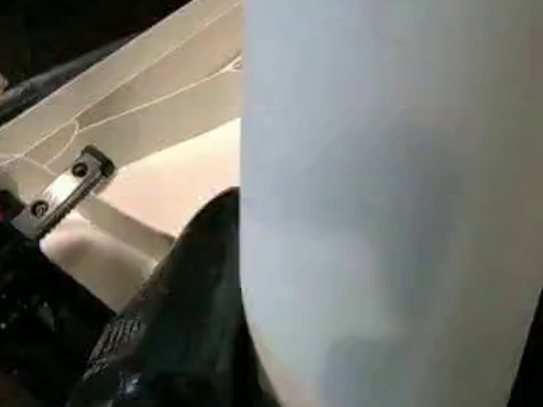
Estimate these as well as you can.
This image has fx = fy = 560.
In this picture, how far from the camera is the leg at (x=434, y=98) (centimetres)? Just the number. Answer: 4.9
In this picture, how far from the camera is the spot at (x=48, y=359) (centimetres)? Just the number. Answer: 20.8
In this picture, how far from the camera is the spot at (x=510, y=323) (centimetres)? Just the number. Answer: 6.5
In this picture, how far from the camera is the spot at (x=215, y=347) (centimetres)? Just the number. Answer: 6.7
In this picture, how far from the camera is the spot at (x=282, y=267) (centimetres)? Just the number. Answer: 6.4
In this picture, how far from the camera is the spot at (x=296, y=320) (centimetres)? Just the number. Answer: 6.6
depth of the spot at (x=17, y=134)
Use centimetres. Just the number. Answer: 36.2
